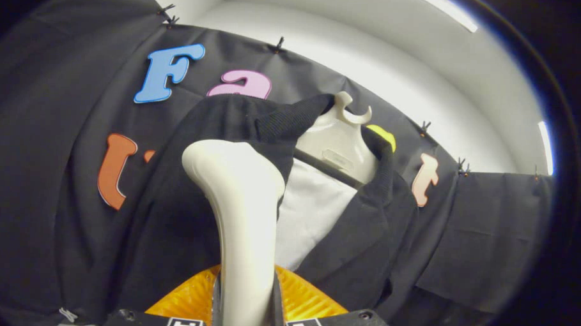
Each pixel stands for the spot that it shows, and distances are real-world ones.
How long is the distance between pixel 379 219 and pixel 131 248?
309mm

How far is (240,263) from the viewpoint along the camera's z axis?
9.7 centimetres

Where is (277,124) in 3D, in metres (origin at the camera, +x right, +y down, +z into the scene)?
(-0.015, -0.055, 0.255)

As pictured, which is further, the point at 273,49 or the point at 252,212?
the point at 273,49

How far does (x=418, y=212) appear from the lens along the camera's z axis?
30.9 centimetres

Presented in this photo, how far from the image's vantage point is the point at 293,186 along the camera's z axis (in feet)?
0.79

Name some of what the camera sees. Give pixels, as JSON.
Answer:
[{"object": "hanger", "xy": [340, 137]}]

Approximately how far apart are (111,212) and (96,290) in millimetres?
561

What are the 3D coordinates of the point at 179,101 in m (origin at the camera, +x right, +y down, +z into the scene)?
(-0.396, -0.280, 0.679)

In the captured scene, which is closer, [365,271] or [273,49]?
[365,271]

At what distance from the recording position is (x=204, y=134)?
0.765ft

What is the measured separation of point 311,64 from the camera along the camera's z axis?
0.84 meters

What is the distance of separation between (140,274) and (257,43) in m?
1.03

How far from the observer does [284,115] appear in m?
0.27

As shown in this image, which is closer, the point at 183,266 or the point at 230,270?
the point at 230,270

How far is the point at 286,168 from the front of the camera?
0.24 meters

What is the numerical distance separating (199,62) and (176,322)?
37.03 inches

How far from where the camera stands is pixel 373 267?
240 mm
